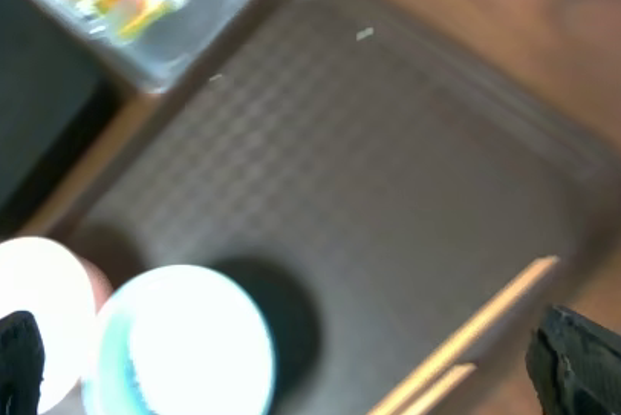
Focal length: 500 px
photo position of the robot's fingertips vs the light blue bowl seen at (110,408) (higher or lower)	higher
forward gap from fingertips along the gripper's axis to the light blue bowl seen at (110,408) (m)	0.151
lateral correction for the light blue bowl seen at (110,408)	left
